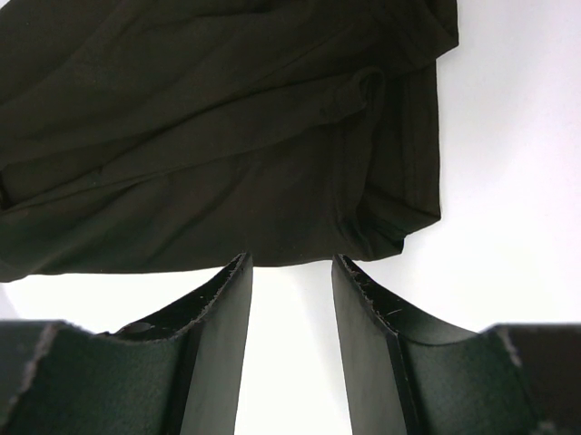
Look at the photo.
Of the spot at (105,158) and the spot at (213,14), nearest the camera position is the spot at (213,14).
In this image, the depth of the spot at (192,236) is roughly 0.286 m.
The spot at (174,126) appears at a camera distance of 0.243 m.
